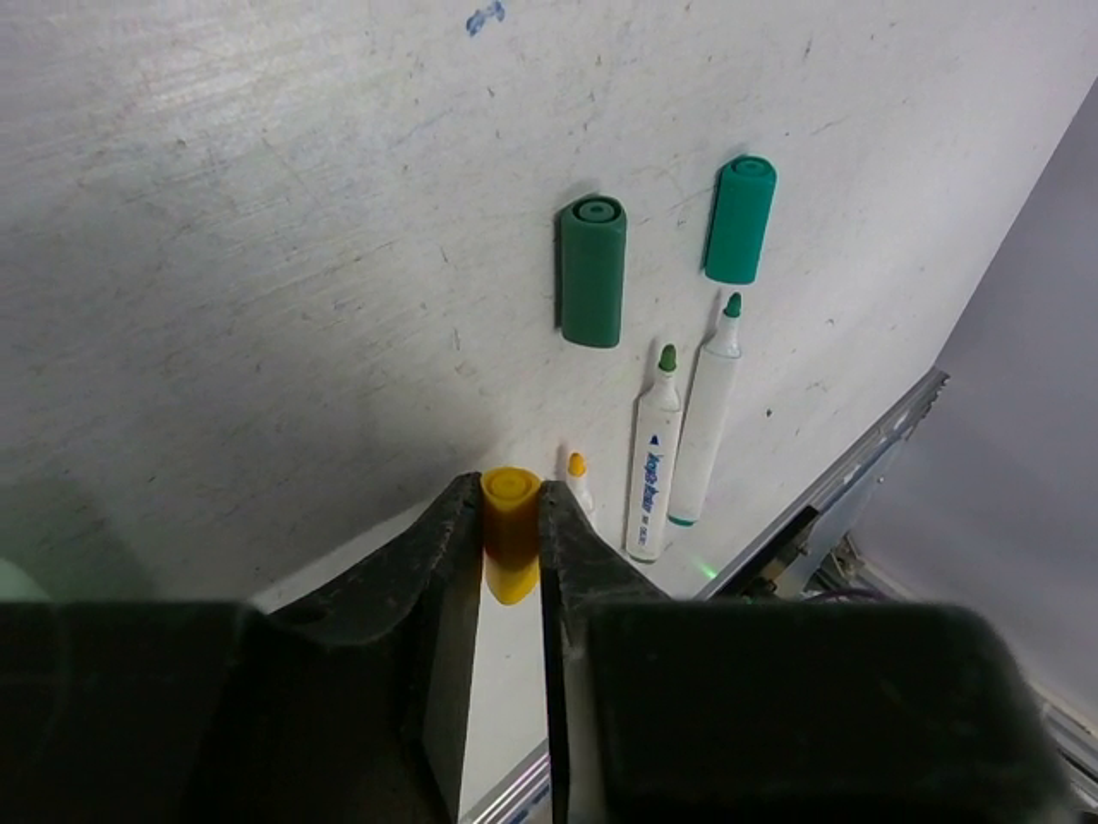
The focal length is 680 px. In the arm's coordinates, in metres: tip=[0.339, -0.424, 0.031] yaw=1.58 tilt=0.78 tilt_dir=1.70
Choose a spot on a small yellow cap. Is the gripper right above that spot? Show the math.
Small yellow cap: at (508, 488)
Where the gripper would land: (475, 463)
Gap right in the picture: about -0.003 m
Gap up in the picture: about 0.006 m (measured parallel to the ground, though from here the point appears below the landing spot)
Picture right, in the arm's axes = (cos(yaw), sin(yaw)) = (cos(1.58), sin(1.58)) = (-0.009, 1.000)
Picture up, in the arm's axes = (-sin(yaw), cos(yaw)) = (-1.000, -0.009)
Move = gap right * picture right + gap up * picture up = -0.003 * (-0.009, 1.000) + 0.006 * (-1.000, -0.009) = (-0.006, -0.003) m
New position = tip + move = (0.339, -0.424) + (-0.006, -0.003) = (0.333, -0.427) m
Distance to move = sqrt((-0.006)^2 + (-0.003)^2) = 0.007 m
Lined up (within 0.02 m)? 0.007 < 0.02, so yes
